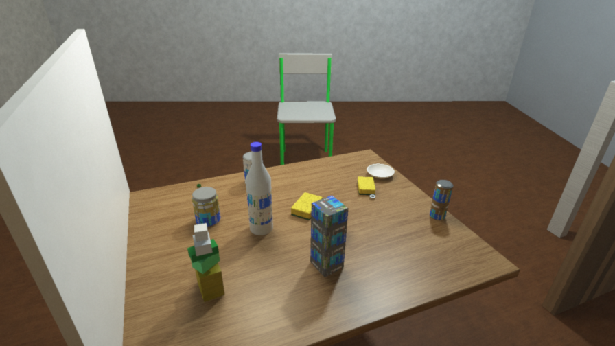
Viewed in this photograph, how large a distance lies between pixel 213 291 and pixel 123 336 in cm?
21.7

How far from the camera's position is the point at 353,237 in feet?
3.76

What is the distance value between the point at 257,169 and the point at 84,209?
453 mm

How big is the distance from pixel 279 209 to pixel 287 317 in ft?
1.48

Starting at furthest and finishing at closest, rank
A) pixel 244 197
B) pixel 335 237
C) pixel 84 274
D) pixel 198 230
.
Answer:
1. pixel 244 197
2. pixel 335 237
3. pixel 198 230
4. pixel 84 274

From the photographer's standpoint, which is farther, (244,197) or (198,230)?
(244,197)

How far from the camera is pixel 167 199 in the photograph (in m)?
1.32

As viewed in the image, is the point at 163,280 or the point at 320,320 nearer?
the point at 320,320

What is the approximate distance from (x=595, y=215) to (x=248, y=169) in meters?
1.42

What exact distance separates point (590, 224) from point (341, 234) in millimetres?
1213

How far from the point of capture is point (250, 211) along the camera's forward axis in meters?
1.12

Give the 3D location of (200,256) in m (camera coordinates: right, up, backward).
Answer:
(-0.260, -0.202, -0.874)

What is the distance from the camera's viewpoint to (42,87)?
605 millimetres

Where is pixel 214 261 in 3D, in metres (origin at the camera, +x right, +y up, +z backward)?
(-0.235, -0.224, -0.911)

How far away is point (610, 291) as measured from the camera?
1870mm

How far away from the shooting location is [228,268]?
3.351 ft

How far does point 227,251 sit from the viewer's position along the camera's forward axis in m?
1.08

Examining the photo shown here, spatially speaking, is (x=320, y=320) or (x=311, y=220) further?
(x=311, y=220)

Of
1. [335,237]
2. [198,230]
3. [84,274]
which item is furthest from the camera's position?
[335,237]

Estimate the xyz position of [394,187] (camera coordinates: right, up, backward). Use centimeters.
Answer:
(33.8, -5.7, -140.5)

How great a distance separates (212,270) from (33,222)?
1.575 feet

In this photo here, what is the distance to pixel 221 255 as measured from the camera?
1069 millimetres

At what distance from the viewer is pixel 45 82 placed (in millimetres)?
627
